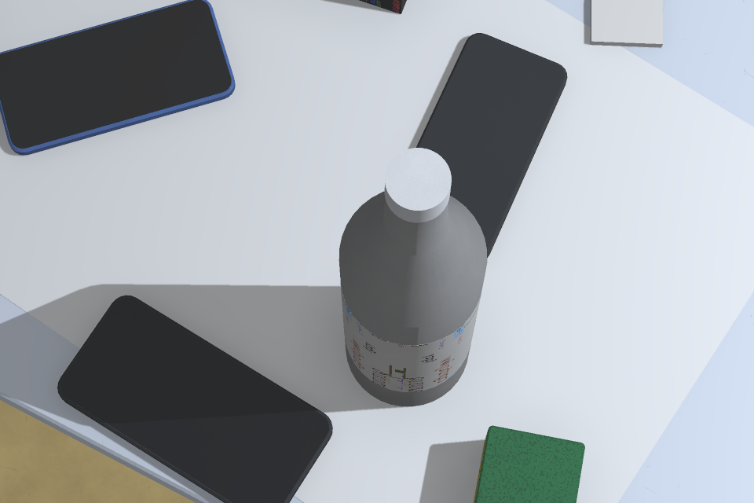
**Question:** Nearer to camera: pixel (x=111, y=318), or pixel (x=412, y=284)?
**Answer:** Pixel (x=412, y=284).

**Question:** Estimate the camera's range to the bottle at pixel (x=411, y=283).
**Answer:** ~33.2 in.

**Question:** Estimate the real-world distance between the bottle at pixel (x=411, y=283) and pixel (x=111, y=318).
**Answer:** ~11.0 in.

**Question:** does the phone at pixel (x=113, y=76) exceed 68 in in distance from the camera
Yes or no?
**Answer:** No.

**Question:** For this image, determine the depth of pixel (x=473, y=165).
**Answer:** ~42.7 in.

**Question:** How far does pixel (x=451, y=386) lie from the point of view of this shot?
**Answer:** ~41.0 in.

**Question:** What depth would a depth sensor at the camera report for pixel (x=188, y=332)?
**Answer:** ~41.4 in.

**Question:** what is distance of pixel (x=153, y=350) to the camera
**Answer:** ~41.3 in.

